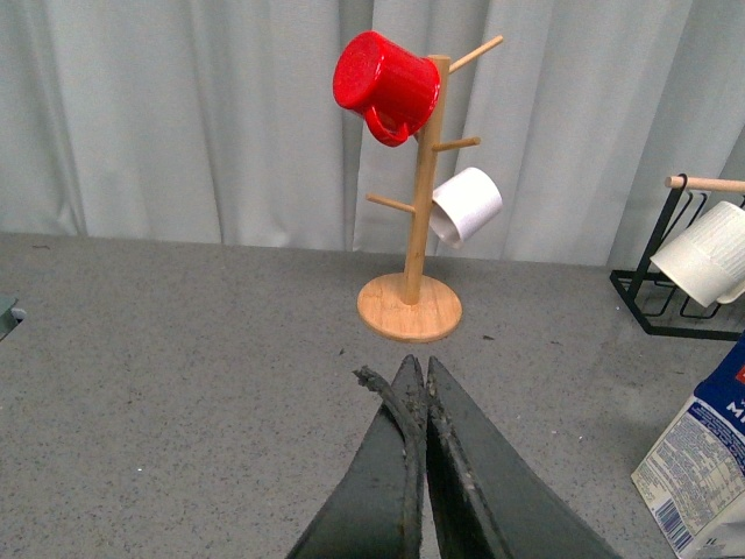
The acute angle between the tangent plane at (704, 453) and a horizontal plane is 90 deg.
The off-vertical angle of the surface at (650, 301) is 89 deg.
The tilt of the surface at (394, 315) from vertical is 88 deg.
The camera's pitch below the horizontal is 33 deg.
